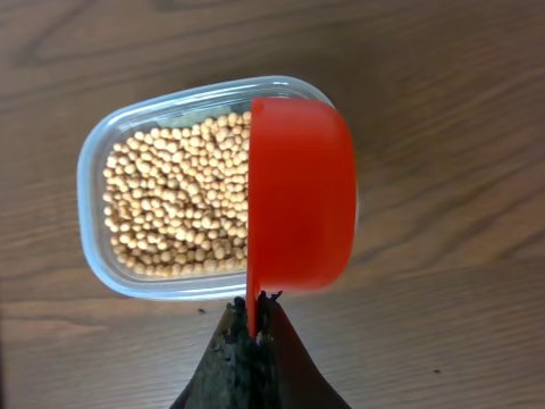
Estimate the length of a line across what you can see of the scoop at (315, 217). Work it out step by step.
Real size ≈ 2.7 cm
Edge pixels: (249, 216), (354, 218)
Apparent size = √((354 − 249)² + (218 − 216)²) = 105 px
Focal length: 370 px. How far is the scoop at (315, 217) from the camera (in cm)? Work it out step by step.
Depth = focal length × real size / apparent size = 370 × 2.7 / 105 = 9.5 cm
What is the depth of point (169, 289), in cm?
20.7
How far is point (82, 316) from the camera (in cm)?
28.9
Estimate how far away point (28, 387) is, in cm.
28.9
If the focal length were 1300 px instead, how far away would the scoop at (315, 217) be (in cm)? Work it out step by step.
Depth = focal length × real size / apparent size = 1300 × 2.7 / 105 = 33.4 cm
